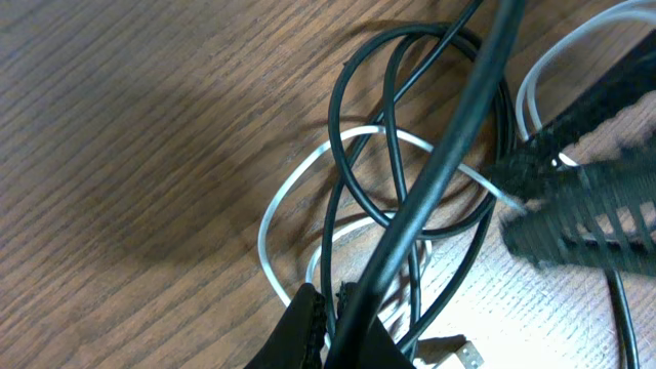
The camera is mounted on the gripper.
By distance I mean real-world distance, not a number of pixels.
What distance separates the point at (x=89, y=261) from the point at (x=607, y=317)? Straight line: 258 mm.
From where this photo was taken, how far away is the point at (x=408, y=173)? 165 mm or so.
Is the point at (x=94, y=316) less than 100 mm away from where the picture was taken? no
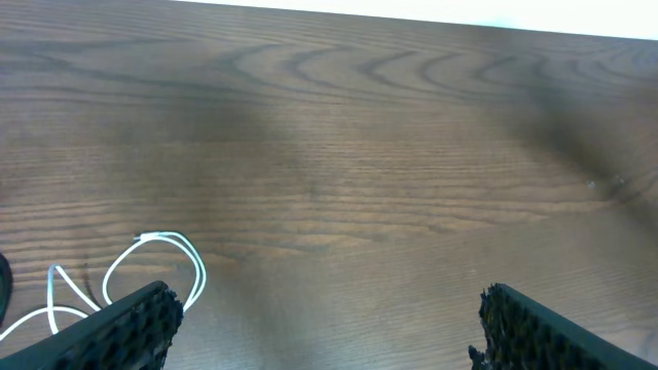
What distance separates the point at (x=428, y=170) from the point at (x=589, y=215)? Straight line: 280 mm.
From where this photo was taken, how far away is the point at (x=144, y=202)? 354 mm or so.
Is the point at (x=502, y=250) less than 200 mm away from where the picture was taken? no
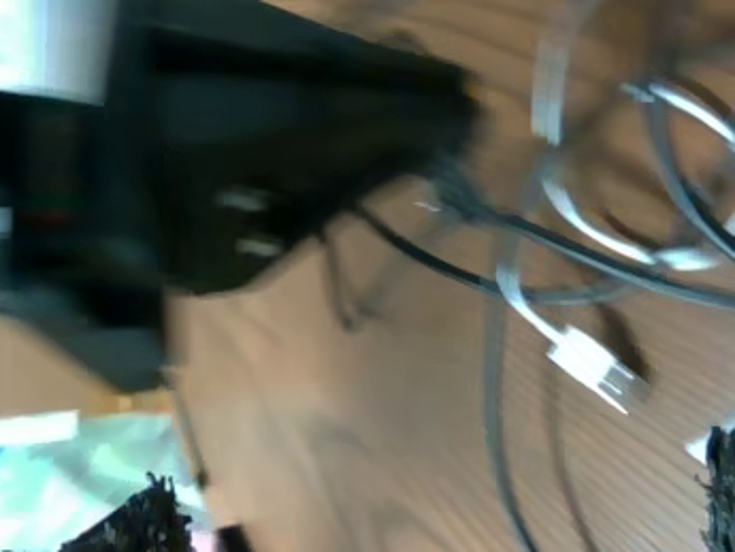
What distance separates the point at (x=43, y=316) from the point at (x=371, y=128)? Straight line: 78 mm.
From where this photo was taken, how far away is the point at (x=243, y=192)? 158 mm or so.
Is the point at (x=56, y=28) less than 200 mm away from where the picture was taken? yes
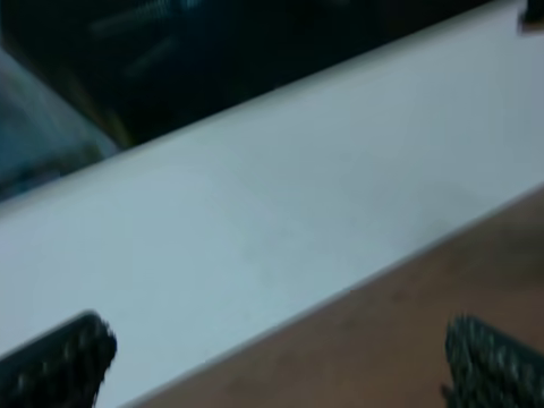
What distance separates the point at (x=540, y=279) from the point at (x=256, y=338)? Straight line: 440 mm.
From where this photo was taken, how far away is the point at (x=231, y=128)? 607 mm or so.
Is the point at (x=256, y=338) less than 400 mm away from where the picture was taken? no
